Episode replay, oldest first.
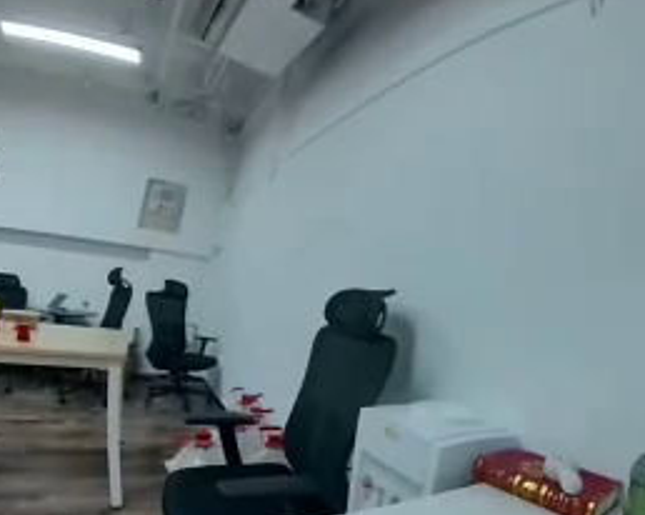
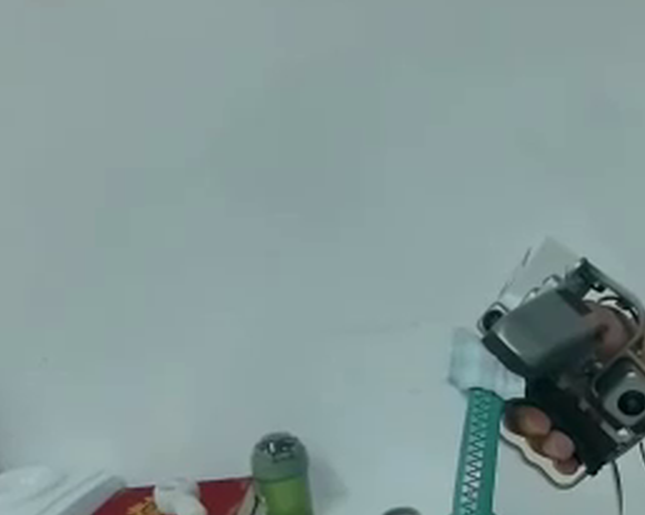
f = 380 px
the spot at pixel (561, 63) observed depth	2 feet
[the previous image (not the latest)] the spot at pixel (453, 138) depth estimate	4 feet
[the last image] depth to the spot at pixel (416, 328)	2 feet
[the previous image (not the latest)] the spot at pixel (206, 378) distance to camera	14 feet
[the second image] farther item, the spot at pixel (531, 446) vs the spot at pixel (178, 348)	the spot at pixel (178, 348)
